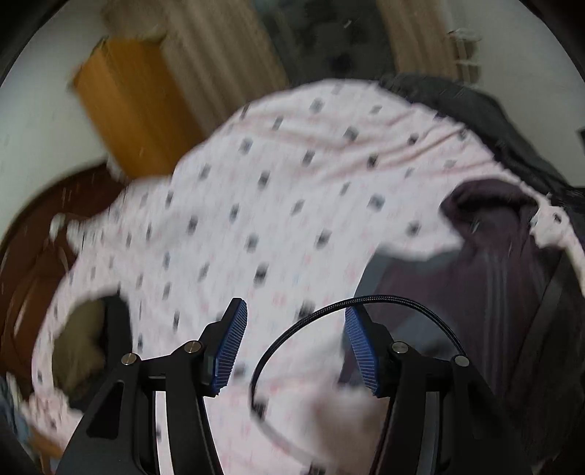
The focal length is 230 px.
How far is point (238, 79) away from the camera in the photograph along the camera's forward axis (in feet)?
4.517

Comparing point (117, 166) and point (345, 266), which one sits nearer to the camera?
point (345, 266)

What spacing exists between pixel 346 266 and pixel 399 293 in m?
0.115

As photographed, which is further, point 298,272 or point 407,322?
point 298,272

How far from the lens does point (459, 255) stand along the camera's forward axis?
0.886 ft

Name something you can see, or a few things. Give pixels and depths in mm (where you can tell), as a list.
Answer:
- sheet (278, 205): 584 mm
- wooden cabinet (132, 106): 909 mm
- black cable (379, 299)
- brown headboard (33, 234)

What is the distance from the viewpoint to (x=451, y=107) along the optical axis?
1.432 feet

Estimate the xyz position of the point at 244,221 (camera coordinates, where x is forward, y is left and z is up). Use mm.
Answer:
(568, 125, 61)

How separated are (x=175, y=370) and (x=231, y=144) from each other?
64.6 centimetres

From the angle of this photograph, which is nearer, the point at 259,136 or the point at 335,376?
the point at 335,376

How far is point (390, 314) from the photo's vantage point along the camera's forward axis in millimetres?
261

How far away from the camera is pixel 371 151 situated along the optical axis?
535 mm

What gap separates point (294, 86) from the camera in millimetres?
1508

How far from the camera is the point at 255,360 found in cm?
30.9

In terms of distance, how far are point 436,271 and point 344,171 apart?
38.4 centimetres

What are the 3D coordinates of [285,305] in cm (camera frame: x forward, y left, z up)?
(36.5, 1.2, -10.1)

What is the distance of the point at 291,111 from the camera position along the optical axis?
1.801ft

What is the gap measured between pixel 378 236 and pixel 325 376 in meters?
0.257
